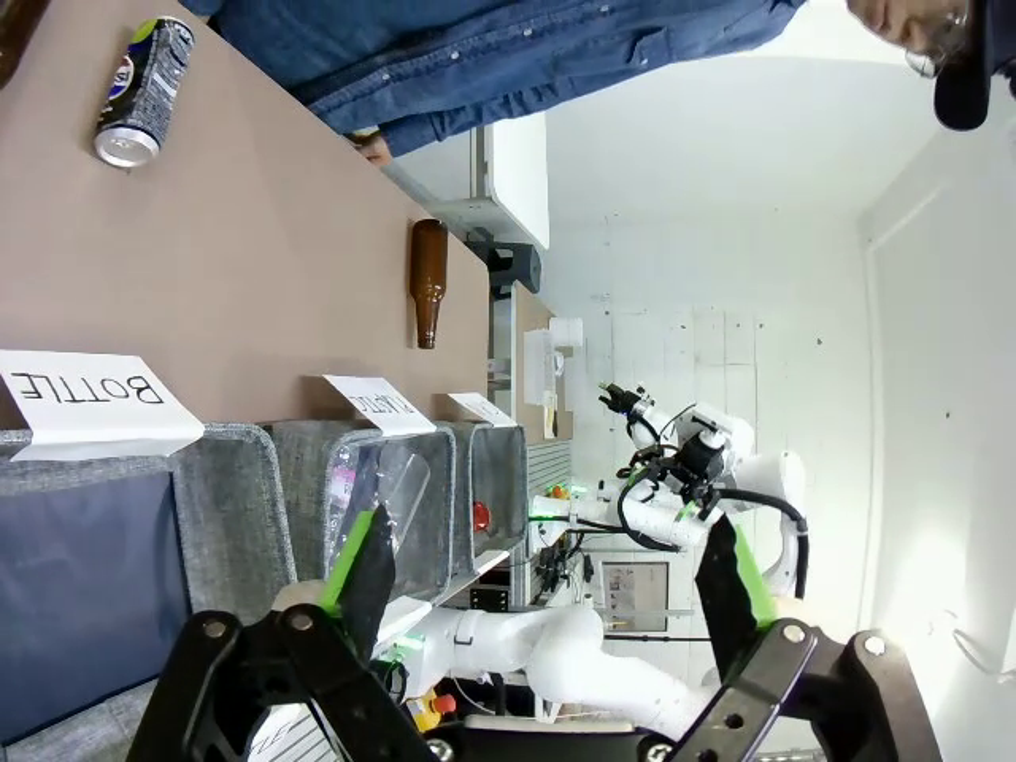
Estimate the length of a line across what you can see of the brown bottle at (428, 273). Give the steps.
Real size ~ 19.7 cm
Endpoints: (428, 219), (428, 348)
Size in the image = 348 - 219 = 129 px
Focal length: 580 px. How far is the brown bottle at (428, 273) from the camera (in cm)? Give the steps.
Depth = focal length * real size / size in the image = 580 * 19.7 / 129 = 88.6 cm
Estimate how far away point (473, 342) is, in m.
1.115
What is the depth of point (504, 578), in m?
2.110
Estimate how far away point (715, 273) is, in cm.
344.7
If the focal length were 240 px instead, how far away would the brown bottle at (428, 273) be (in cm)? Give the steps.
Depth = focal length * real size / size in the image = 240 * 19.7 / 129 = 36.7 cm
